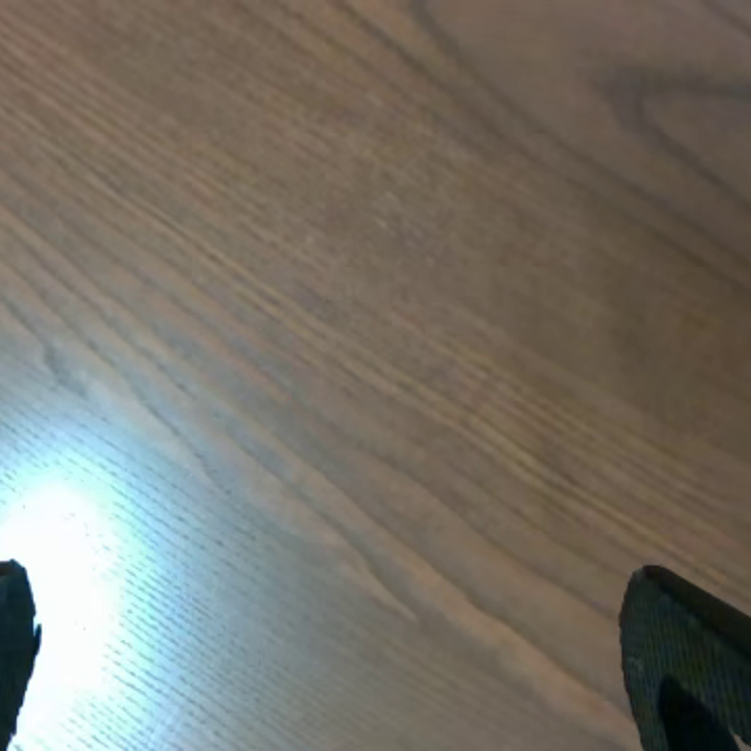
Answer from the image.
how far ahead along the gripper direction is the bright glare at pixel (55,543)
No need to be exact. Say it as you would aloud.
one hundred eighty millimetres
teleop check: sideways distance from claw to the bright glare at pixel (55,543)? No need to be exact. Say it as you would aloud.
left by one hundred twenty-four millimetres
